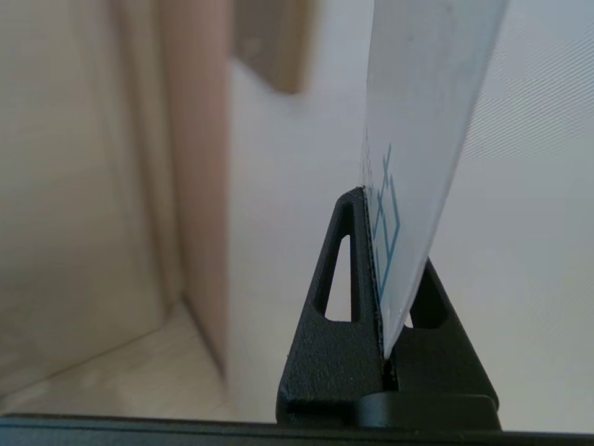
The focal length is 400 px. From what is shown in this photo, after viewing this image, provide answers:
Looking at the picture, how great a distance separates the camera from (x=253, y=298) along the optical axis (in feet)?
1.756

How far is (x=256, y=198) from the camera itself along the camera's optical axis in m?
0.421

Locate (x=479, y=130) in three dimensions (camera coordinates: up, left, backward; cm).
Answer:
(4.1, -8.1, -17.0)

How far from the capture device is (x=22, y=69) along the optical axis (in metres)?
0.549

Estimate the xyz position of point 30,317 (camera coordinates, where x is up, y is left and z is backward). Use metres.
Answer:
(-0.186, 0.523, -0.815)

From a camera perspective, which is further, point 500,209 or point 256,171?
point 256,171

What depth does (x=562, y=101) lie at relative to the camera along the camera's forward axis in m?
0.137

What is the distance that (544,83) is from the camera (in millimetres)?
141

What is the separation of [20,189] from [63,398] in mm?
551

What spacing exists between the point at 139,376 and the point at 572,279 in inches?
40.27

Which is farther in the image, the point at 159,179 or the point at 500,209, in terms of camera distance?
the point at 159,179

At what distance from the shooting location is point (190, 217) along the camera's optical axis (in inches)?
32.21

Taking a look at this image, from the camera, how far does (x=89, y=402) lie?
3.066ft

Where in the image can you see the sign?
(420, 123)

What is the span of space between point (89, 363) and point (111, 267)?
1.030 feet

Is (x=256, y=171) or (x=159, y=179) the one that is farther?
(x=159, y=179)

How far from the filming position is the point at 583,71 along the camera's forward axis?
128 millimetres

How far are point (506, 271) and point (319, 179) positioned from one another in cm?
15.6
